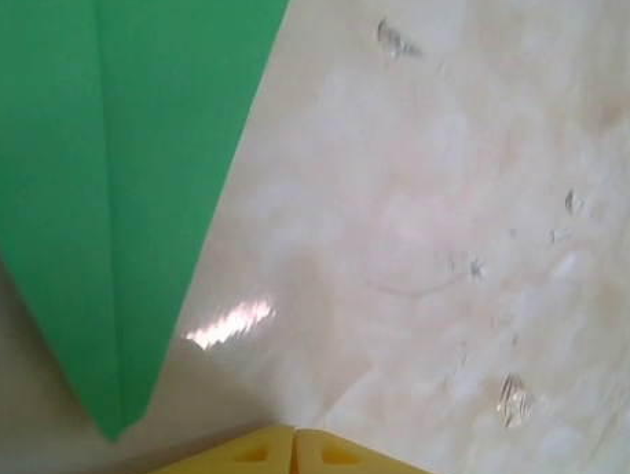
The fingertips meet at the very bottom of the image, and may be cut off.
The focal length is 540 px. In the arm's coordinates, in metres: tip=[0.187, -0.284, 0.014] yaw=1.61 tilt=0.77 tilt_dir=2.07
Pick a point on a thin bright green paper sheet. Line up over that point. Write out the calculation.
Thin bright green paper sheet: pixel (83, 58)
Where the gripper would land: (285, 446)
Error right in the picture ≈ -0.034 m
Error up in the picture ≈ 0.061 m
Picture right, in the arm's axes = (cos(yaw), sin(yaw)) = (cos(1.61), sin(1.61)) = (-0.039, 0.999)
Picture up, in the arm's axes = (-sin(yaw), cos(yaw)) = (-0.999, -0.039)
Move = error right × picture right + error up × picture up = -0.034 × (-0.039, 0.999) + 0.061 × (-0.999, -0.039) = (-0.060, -0.036) m
New position = tip + move = (0.187, -0.284) + (-0.060, -0.036) = (0.127, -0.320) m
Distance to move = √((-0.060)² + (-0.036)²) = 0.070 m
Already lined up (within 0.02 m)? 0.070 ≥ 0.02, so no
